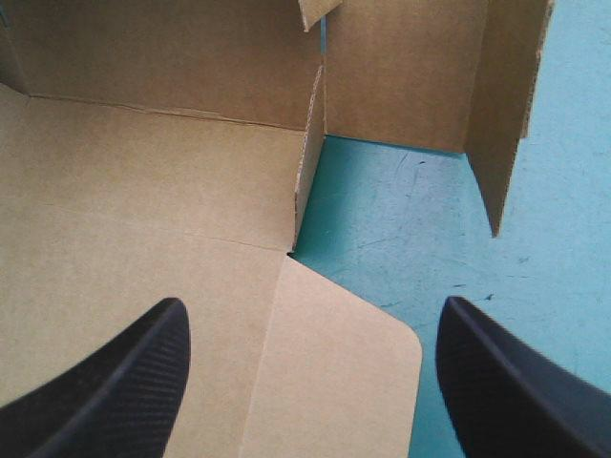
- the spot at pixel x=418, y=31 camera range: 285 mm
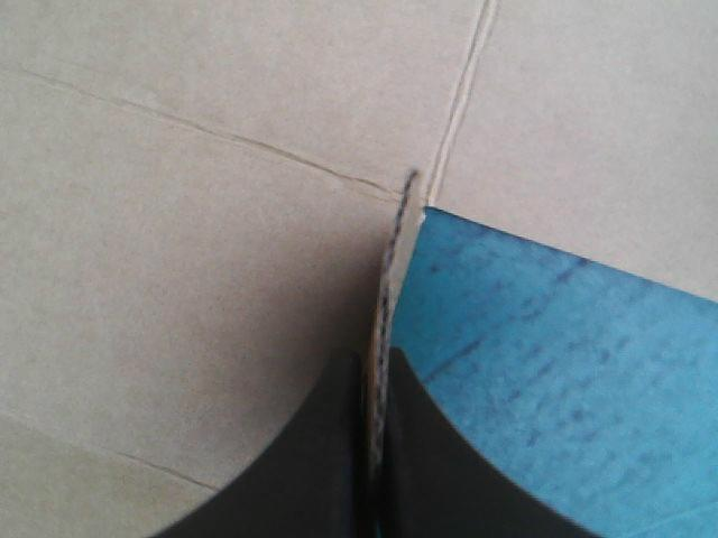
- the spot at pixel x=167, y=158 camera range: 173 mm
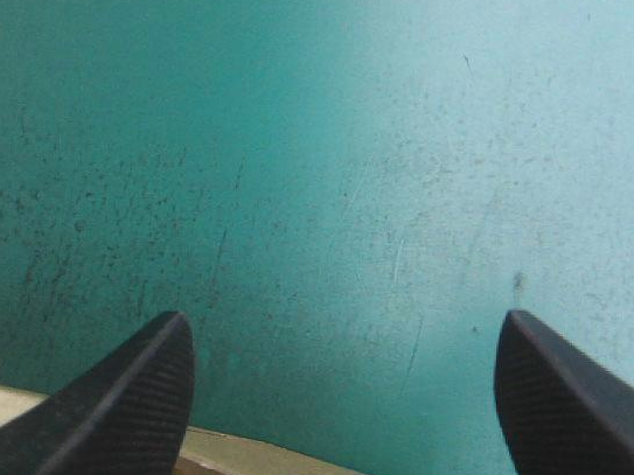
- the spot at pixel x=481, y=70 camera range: 359 mm
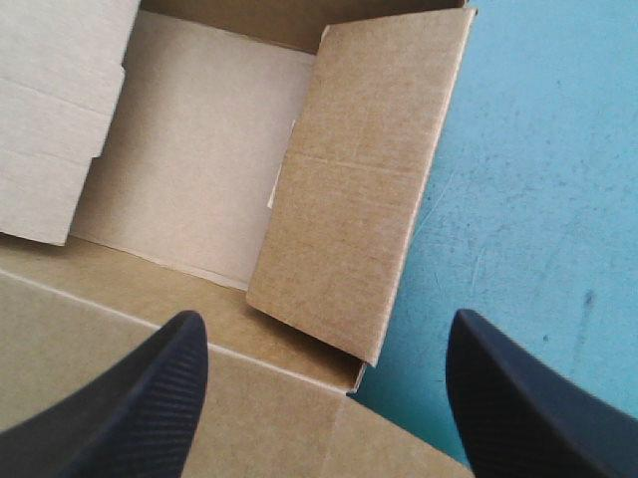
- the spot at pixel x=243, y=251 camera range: 352 mm
